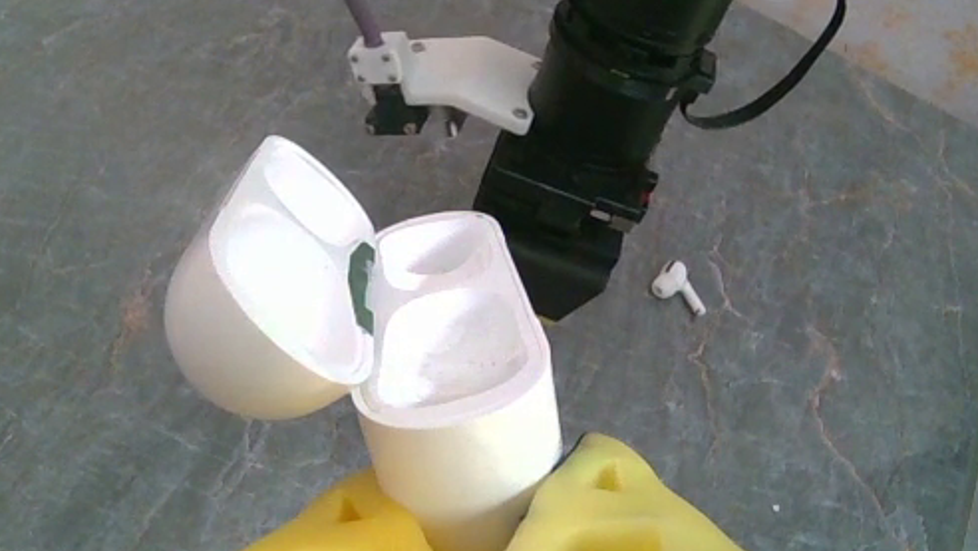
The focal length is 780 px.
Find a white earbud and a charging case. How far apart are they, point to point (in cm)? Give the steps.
White earbud: pixel (672, 281), depth ≈ 42.6 cm
Charging case: pixel (301, 309), depth ≈ 7.8 cm
Gap in the image plane ≈ 13.4 cm
Depth gap = 42.6 - 7.8 = 34.8 cm
Total distance = sqrt(gap in the image plane^2 + depth gap^2) = sqrt(13.4^2 + 34.8^2) = 37.3 cm
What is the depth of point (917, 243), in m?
0.510
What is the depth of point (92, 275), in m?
0.365
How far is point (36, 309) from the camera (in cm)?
34.8
